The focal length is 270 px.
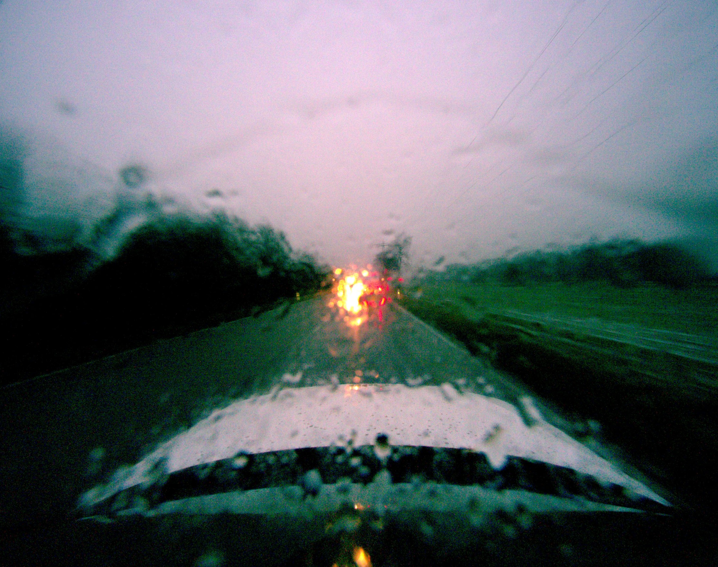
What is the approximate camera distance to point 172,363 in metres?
5.32

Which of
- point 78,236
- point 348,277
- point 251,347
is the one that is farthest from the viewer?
point 348,277

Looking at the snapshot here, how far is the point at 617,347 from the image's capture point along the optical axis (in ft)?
34.5

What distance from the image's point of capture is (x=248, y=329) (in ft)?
30.0

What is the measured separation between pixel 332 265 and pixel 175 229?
4222 cm

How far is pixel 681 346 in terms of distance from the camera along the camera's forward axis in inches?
443

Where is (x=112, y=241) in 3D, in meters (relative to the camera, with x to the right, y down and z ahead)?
(-11.40, -1.79, 12.20)

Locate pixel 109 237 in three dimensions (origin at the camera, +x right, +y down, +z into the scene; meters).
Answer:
(-12.29, -2.13, 12.97)

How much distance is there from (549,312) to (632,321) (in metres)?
6.53

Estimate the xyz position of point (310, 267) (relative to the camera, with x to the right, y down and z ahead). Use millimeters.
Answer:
(-8897, -2362, 44714)

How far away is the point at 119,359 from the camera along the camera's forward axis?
5.68m

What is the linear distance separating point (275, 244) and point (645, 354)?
113ft

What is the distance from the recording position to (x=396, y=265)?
4416 cm

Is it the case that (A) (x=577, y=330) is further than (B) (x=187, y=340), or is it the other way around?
(A) (x=577, y=330)

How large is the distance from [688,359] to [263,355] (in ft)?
43.5

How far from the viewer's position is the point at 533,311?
26.0 m

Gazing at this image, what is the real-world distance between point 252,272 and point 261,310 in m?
10.5

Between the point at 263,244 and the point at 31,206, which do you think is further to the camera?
the point at 263,244

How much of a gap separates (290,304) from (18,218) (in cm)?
1356

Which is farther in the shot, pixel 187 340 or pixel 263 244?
pixel 263 244

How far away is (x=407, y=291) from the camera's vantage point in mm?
24434

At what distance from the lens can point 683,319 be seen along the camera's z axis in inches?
710

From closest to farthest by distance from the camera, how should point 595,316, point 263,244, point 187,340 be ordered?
point 187,340, point 595,316, point 263,244
